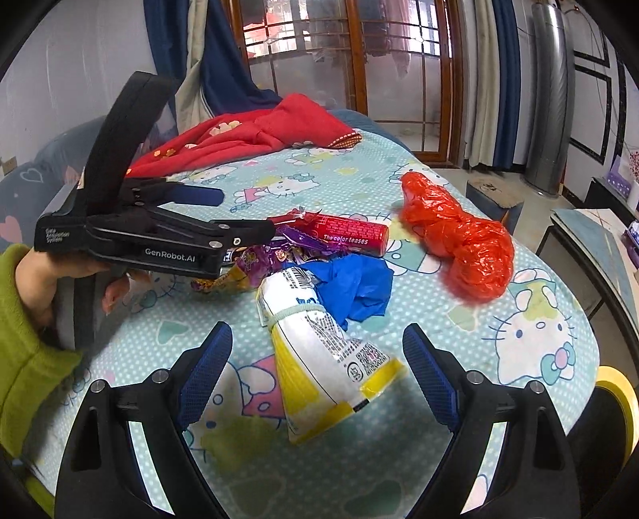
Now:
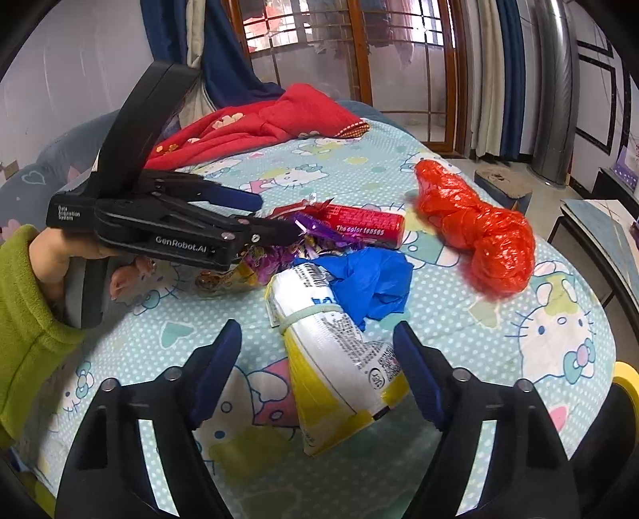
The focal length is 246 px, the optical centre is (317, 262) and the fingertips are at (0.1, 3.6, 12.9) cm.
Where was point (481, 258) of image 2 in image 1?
[460, 266]
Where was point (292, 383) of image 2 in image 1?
[279, 377]
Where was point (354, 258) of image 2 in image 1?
[338, 263]
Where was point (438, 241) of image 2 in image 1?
[421, 250]
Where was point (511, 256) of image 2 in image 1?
[487, 263]
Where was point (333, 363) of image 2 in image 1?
[316, 358]
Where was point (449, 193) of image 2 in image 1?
[433, 204]
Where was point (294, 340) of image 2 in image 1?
[280, 337]
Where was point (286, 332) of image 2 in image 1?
[273, 329]
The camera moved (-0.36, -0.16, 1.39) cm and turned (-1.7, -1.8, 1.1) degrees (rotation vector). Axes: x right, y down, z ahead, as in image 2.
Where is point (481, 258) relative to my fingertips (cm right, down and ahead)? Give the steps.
Match in image 1: (460, 266)
Lens distortion: too large to triangulate
Depth ≈ 14.4 cm
Right of the camera ≈ 11.5 cm
Down from the camera ≈ -0.2 cm
Offset = (right, down, depth) - fingertips = (11.5, -0.2, 14.4) - (0.1, 3.6, 12.9) = (11.4, -3.8, 1.5) cm
Between the fingers? no
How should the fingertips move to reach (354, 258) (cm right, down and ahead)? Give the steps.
Match in image 1: (338, 263)
Lens distortion: small
Without the rotation = (338, 263) rotated by (1.7, 1.8, -1.1) degrees = (346, 255)
Parallax in x = 346 - 354 = -8 px, too small to triangulate
Depth ≈ 14.9 cm
Right of the camera = (x - centre x) * depth / focal length = (354 - 317) * 14.9 / 246 = 2.2 cm
Down from the camera = (y - centre y) * depth / focal length = (258 - 262) * 14.9 / 246 = -0.2 cm
Offset = (right, down, depth) - fingertips = (2.2, -0.2, 14.9) - (0.1, 3.6, 12.9) = (2.1, -3.8, 2.0) cm
Between the fingers? no
